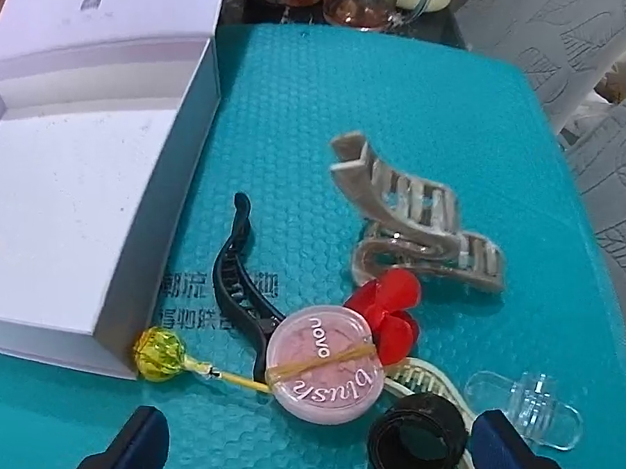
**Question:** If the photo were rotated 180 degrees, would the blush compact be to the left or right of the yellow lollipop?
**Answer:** Left.

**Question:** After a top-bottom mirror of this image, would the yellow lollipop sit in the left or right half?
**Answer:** Left.

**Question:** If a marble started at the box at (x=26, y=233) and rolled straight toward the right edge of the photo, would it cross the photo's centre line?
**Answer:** Yes.

